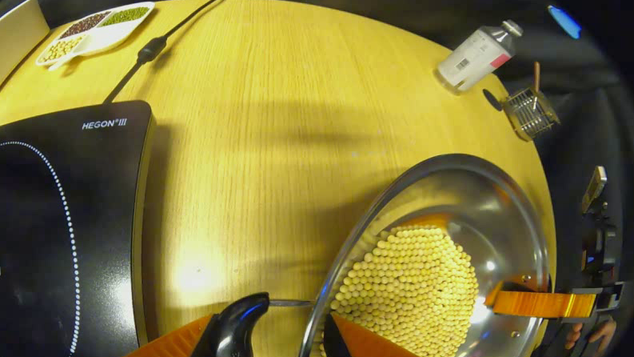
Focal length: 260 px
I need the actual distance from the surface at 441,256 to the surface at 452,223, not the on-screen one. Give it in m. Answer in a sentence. The vector from the surface at 441,256 to the surface at 452,223 has a length of 0.034m.
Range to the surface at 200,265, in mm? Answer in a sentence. From the viewpoint of this photo, the surface at 200,265 is 153mm away.
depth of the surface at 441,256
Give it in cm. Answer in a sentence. The surface at 441,256 is at a depth of 20.3cm.
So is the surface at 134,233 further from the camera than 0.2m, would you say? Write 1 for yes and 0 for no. 0
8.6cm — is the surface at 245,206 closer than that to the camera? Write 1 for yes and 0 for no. 0
